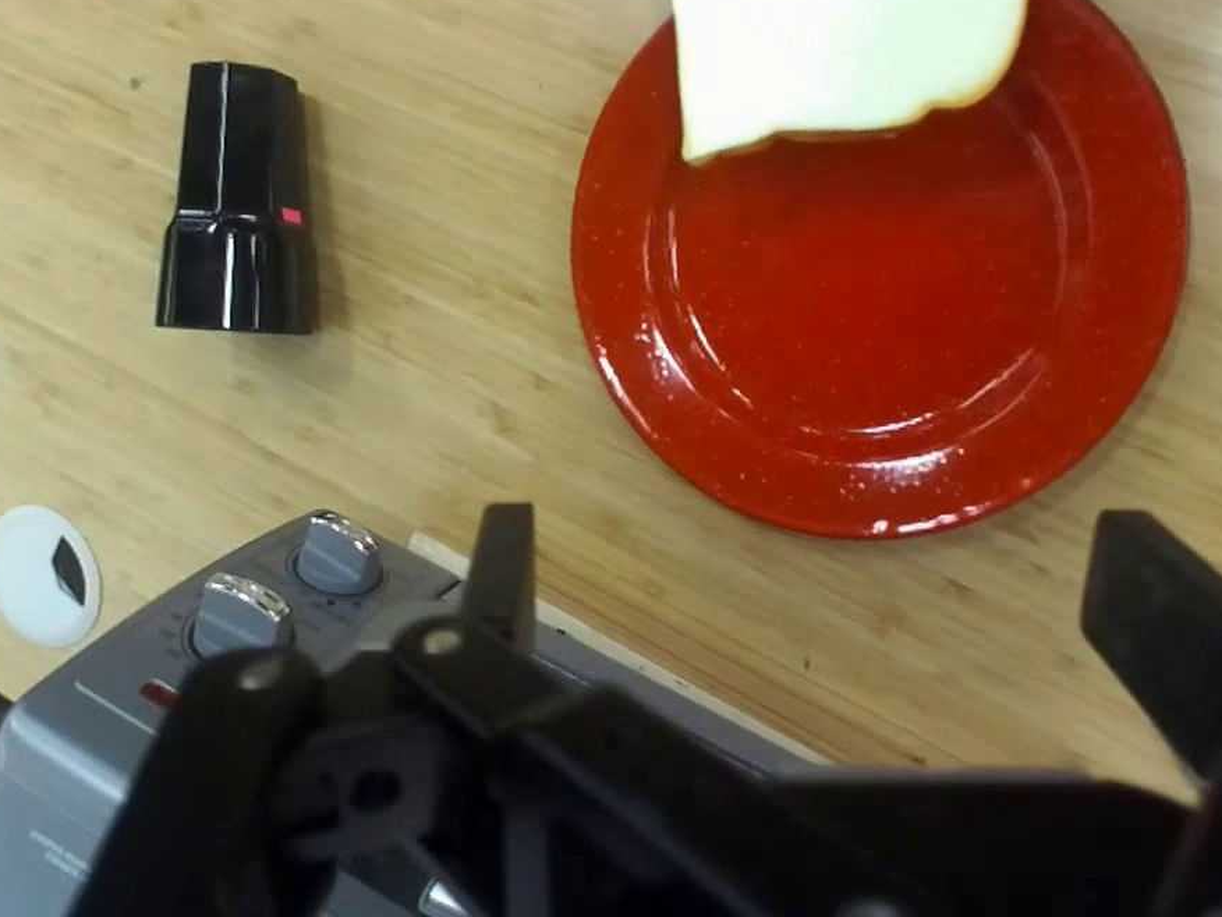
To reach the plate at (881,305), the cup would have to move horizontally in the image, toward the right.
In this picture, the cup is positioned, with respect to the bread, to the left.
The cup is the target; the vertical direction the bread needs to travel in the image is down.
